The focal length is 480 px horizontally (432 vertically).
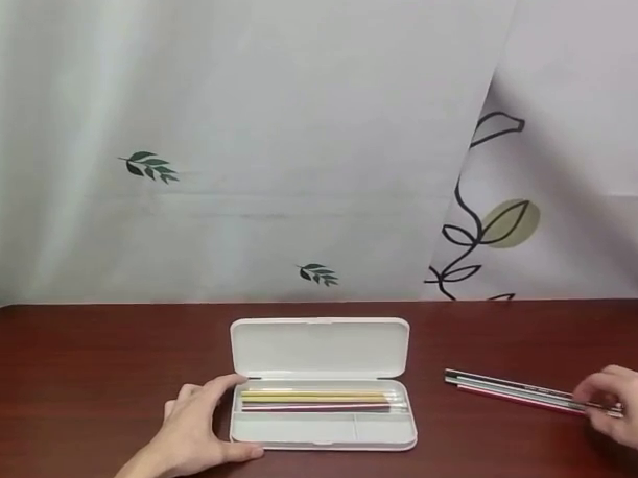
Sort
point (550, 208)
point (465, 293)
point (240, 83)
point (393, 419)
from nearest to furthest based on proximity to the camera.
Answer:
point (240, 83), point (393, 419), point (550, 208), point (465, 293)

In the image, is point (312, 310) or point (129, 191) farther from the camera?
point (312, 310)

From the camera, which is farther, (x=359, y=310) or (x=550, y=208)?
(x=359, y=310)

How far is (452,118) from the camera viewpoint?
529 millimetres

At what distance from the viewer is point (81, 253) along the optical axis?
620 mm

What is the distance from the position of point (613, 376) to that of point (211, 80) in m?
0.521

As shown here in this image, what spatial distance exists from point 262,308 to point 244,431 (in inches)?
10.08

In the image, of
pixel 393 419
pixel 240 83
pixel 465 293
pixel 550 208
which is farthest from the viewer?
pixel 465 293

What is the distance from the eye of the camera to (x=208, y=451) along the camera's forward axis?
454mm

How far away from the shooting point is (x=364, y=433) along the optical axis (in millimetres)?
523

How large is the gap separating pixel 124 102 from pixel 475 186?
41.4 centimetres

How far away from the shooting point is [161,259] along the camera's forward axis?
2.104 feet

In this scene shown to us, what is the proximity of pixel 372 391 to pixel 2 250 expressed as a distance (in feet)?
1.690

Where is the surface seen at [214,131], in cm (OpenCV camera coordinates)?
(-11.3, -12.8, 51.8)

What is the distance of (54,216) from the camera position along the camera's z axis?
1.888 feet

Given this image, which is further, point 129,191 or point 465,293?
point 465,293

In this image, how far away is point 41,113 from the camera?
18.90 inches

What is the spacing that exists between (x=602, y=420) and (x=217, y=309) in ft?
1.659

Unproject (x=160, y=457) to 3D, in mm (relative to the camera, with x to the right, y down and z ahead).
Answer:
(-148, 228, 425)

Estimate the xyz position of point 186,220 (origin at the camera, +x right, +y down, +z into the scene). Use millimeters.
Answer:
(-167, -27, 593)

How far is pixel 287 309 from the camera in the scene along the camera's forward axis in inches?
29.55

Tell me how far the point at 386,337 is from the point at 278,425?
166 millimetres

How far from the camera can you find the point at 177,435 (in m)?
0.454
